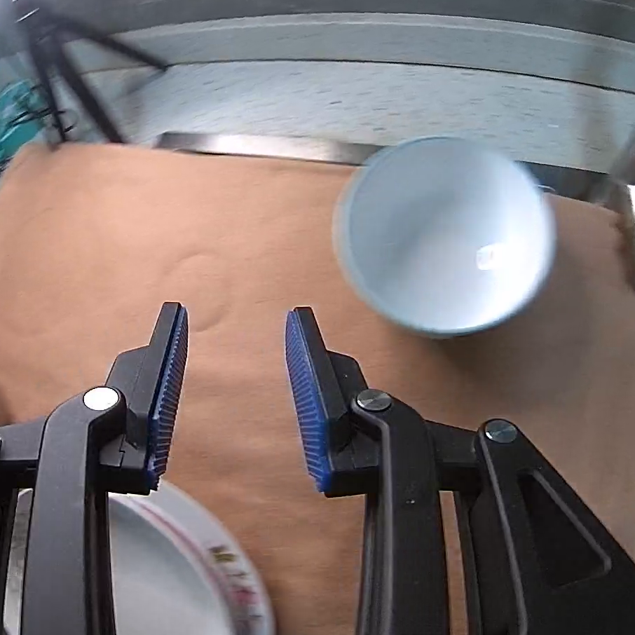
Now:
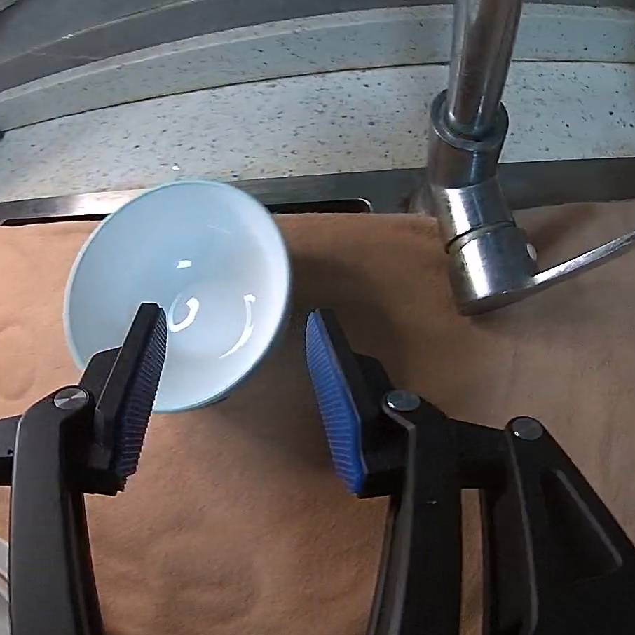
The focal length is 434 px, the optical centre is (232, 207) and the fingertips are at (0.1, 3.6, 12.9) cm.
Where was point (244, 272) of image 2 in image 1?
[479, 226]
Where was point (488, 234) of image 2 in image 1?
out of view
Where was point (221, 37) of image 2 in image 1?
[435, 20]
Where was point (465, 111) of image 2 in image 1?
out of view
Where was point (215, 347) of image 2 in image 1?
[451, 290]
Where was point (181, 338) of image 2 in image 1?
[417, 276]
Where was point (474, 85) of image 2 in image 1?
out of view
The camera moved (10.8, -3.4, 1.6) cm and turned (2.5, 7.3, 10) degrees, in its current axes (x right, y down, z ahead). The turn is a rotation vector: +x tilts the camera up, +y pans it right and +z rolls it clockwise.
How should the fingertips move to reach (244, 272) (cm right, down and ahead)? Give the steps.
In image 1: (479, 226)
Lens distortion: too large to triangulate
Estimated depth ≈ 19.7 cm
Right of the camera = (x − centre x) × depth / focal length = (244 − 232) × 19.7 / 434 = 0.5 cm
Down from the camera = (y − centre y) × depth / focal length = (272 − 207) × 19.7 / 434 = 3.0 cm
From the fingertips = (right, down, depth) − fingertips = (0.5, 3.0, 19.7) − (0.1, 3.6, 12.9) = (0.4, -0.6, 6.8) cm
Between the fingers? no
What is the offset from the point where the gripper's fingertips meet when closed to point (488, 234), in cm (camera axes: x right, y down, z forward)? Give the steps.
In image 1: out of view, so can't triangulate
Estimated depth ≈ 16.3 cm
Right of the camera ≈ 11.0 cm
Down from the camera ≈ 1.2 cm
From the fingertips = (right, down, depth) − fingertips = (11.0, 1.2, 16.3) − (0.1, 3.6, 12.9) = (10.9, -2.4, 3.4) cm
Between the fingers? no
